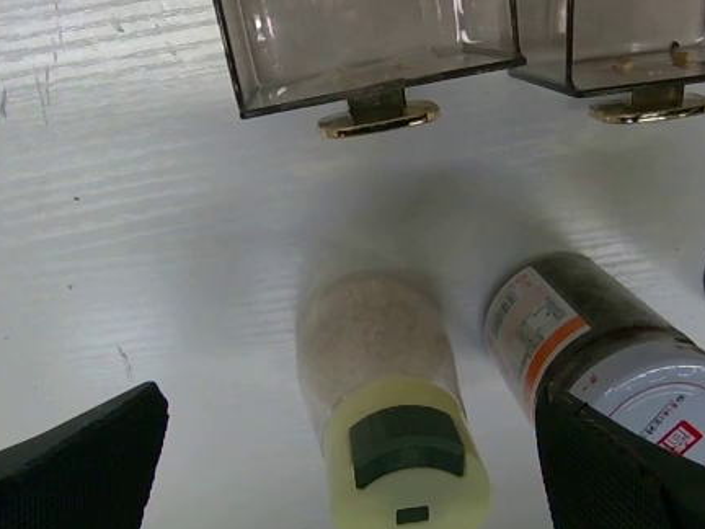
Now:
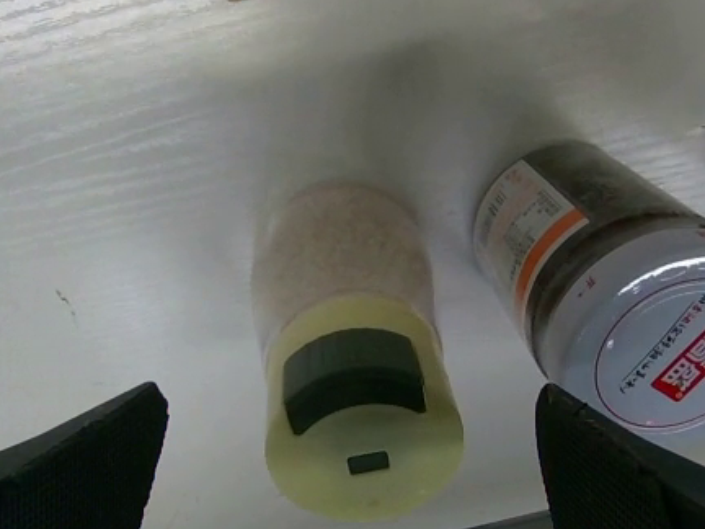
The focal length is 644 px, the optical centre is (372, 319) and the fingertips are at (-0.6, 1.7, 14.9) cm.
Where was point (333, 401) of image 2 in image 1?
[390, 463]
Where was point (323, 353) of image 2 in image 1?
[384, 424]
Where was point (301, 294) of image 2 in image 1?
[340, 367]
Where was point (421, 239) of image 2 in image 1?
[444, 326]
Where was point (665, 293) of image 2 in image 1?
[650, 391]
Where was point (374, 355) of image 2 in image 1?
[424, 427]
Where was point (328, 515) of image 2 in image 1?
out of view
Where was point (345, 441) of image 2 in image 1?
[396, 496]
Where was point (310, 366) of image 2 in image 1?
[374, 434]
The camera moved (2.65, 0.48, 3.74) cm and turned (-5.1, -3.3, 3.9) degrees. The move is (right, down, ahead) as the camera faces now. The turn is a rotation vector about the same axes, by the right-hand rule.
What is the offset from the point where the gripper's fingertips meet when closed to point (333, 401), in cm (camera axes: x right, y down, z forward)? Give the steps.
Match in image 1: (390, 463)
Lens distortion: small
With the camera's turn undone = (390, 463) rotated by (5.1, 3.3, -3.9) degrees = (434, 401)
Disparity in x = 434 − 333 = 101 px
Pixels from centre = 434 − 372 = 62 px
Depth = (focal length × move right − pixels from centre × move ahead) / disparity = (644 × 2.65 − 62 × 3.74) / 101 = (1706.6 − 231.88) / 101 = 1474.72 / 101 = 14.6 cm
Right of the camera = (x − centre x) × depth / focal length = (333 − 372) × 14.6 / 644 = -0.9 cm
Down from the camera = (y − centre y) × depth / focal length = (401 − 319) × 14.6 / 644 = 1.9 cm
Offset = (right, down, depth) − fingertips = (-0.9, 1.9, 14.6) − (-0.6, 1.7, 14.9) = (-0.3, 0.2, -0.3) cm
Between the fingers? yes
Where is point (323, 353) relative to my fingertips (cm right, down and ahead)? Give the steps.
Match in image 1: (384, 424)
Lens distortion: small
With the camera's turn undone = (384, 424) rotated by (5.1, 3.3, -3.9) degrees = (426, 364)
Disparity in x = 426 − 323 = 103 px
Pixels from centre = 426 − 372 = 54 px
Depth = (focal length × move right − pixels from centre × move ahead) / disparity = (644 × 2.65 − 54 × 3.74) / 103 = (1706.6 − 201.96) / 103 = 1504.64 / 103 = 14.6 cm
Right of the camera = (x − centre x) × depth / focal length = (323 − 372) × 14.6 / 644 = -1.1 cm
Down from the camera = (y − centre y) × depth / focal length = (353 − 319) × 14.6 / 644 = 0.8 cm
Offset = (right, down, depth) − fingertips = (-1.1, 0.8, 14.6) − (-0.6, 1.7, 14.9) = (-0.5, -0.9, -0.3) cm
Between the fingers? maybe
